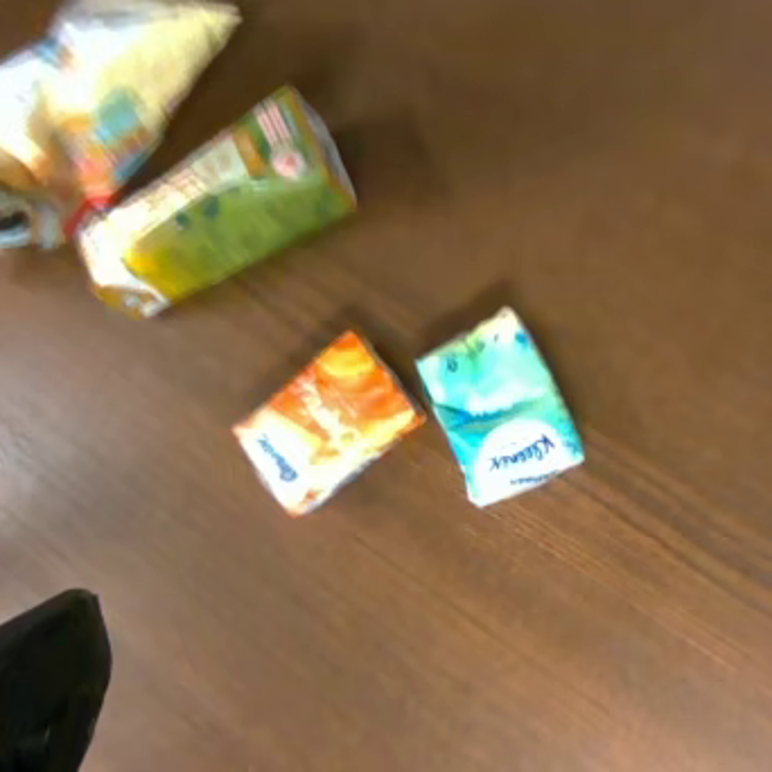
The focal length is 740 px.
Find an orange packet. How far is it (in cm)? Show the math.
Pixel: (326, 425)
Endpoints: (261, 476), (389, 372)
Apparent size = √((389 - 261)² + (476 - 372)²) = 165 px
Actual size ≈ 7.5 cm
Distance from the camera = focal length × actual size / apparent size = 740 × 7.5 / 165 = 33.6 cm
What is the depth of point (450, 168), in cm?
38.0
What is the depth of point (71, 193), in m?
0.383
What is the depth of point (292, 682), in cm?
33.8
